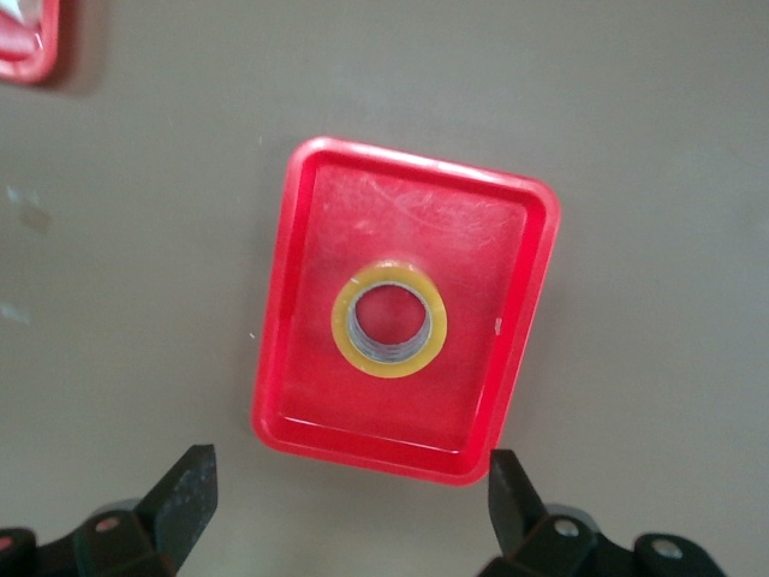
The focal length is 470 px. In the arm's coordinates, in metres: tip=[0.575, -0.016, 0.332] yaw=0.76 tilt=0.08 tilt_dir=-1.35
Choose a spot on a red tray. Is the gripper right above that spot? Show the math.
Red tray: at (367, 207)
Spot straight below the gripper: (386, 288)
Error right in the image ~ -0.019 m
Error up in the image ~ 0.086 m
Image right, in the arm's axes = (cos(yaw), sin(yaw)) = (cos(0.76), sin(0.76)) = (0.725, 0.689)
Image up, in the arm's axes = (-sin(yaw), cos(yaw)) = (-0.689, 0.725)
Move = error right * image right + error up * image up = -0.019 * (0.725, 0.689) + 0.086 * (-0.689, 0.725) = (-0.073, 0.049) m
New position = tip + move = (0.575, -0.016) + (-0.073, 0.049) = (0.502, 0.033) m
Length of the move = sqrt((-0.073)**2 + 0.049**2) = 0.088 m
Lined up (within 0.02 m)? 0.088 >= 0.02, so no
